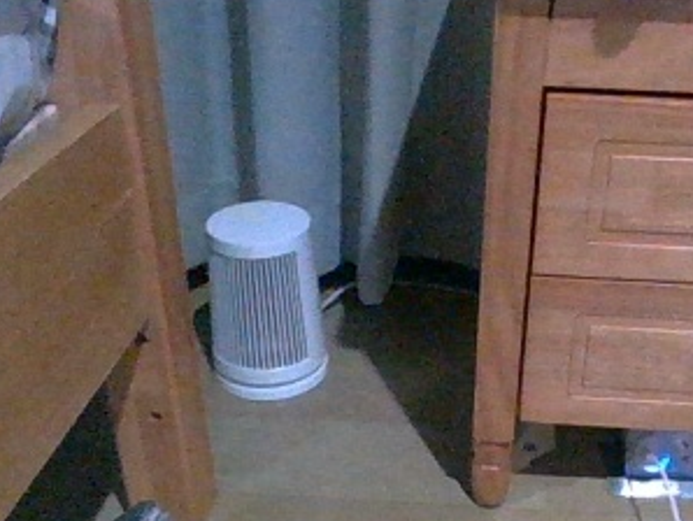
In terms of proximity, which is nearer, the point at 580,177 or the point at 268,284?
the point at 580,177

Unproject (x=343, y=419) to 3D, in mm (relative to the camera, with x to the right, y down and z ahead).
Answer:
(-3, 170, 983)

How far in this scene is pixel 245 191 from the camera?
103.5 centimetres

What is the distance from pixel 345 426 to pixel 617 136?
0.450m

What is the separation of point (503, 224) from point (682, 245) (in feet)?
0.454

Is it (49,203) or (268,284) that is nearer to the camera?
(49,203)

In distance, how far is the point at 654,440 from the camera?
2.800 feet

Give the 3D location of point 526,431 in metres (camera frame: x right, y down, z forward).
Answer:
(0.186, 0.176, 0.932)

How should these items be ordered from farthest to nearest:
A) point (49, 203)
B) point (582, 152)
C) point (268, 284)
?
point (268, 284) > point (582, 152) > point (49, 203)

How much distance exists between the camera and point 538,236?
712mm

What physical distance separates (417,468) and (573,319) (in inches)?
10.19

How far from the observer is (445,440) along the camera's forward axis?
0.944m

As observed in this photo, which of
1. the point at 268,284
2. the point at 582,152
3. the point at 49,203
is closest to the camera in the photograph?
the point at 49,203

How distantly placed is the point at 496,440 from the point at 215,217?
13.96 inches

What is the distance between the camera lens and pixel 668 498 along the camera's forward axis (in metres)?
0.842

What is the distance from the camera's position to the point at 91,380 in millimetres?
589

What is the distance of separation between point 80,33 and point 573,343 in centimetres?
43.0

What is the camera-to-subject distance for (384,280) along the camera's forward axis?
109.1cm

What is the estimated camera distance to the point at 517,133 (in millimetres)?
673

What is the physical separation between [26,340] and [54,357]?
0.033 m

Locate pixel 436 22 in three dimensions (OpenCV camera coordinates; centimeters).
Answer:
(9.6, -24.7, 99.1)

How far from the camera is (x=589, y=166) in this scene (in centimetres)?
67.8
